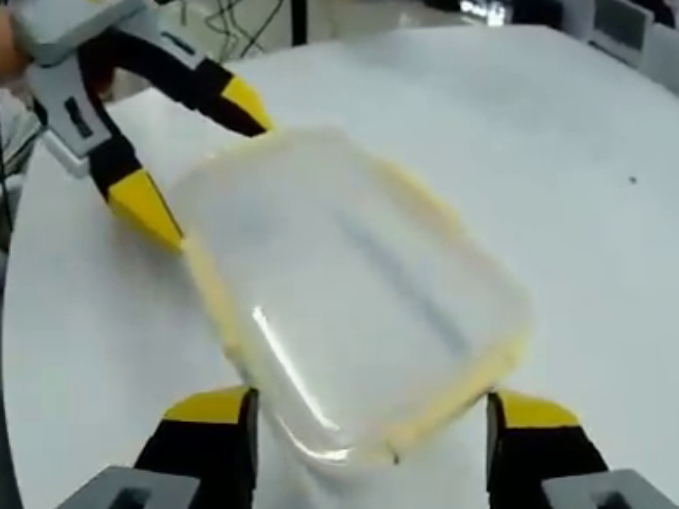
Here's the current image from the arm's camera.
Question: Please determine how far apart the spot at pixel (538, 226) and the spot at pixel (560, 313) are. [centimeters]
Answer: Approximately 8.0 cm.

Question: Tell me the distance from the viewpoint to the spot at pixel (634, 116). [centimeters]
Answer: Approximately 41.2 cm.

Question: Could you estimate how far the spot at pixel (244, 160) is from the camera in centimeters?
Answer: Approximately 21.3 cm.

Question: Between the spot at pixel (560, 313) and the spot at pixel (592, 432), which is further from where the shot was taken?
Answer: The spot at pixel (560, 313).

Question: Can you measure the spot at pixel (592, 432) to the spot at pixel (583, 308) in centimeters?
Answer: Approximately 8.7 cm.

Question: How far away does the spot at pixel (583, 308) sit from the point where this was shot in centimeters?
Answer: Approximately 20.6 cm.

